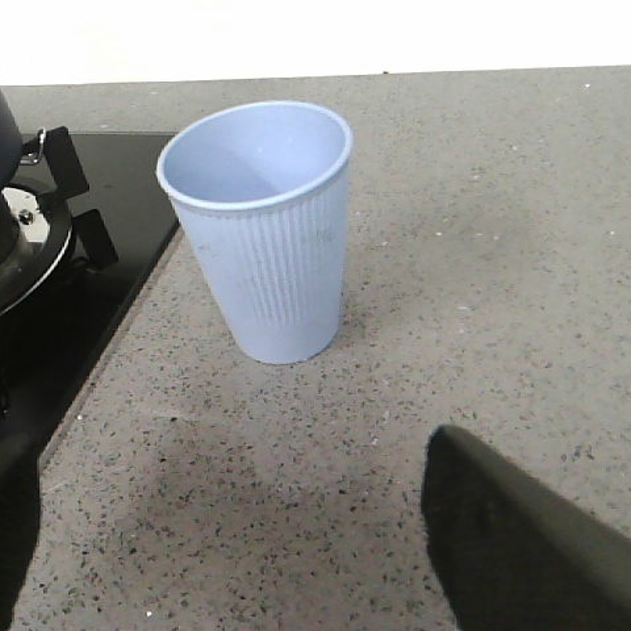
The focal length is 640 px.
Gripper needs to face the light blue ribbed cup. What's the shift across and up/down in inches? Digits only. Count right and down as positive. (0.5, 0.0)
Question for the scene: gripper goes 2.6in ahead in its facing direction — is the light blue ribbed cup still beyond it? Reply YES or NO. YES
